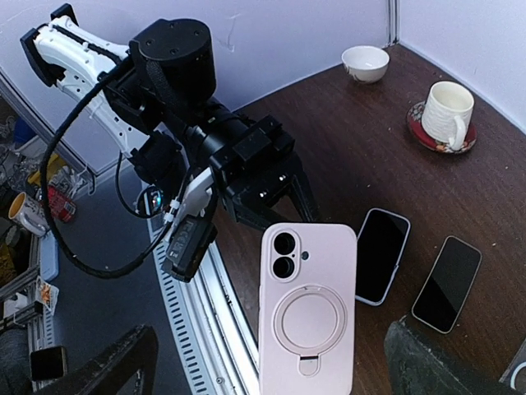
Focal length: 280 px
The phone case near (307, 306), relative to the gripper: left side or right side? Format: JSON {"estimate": "right"}
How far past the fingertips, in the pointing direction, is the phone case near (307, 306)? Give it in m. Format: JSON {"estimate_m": 0.086}
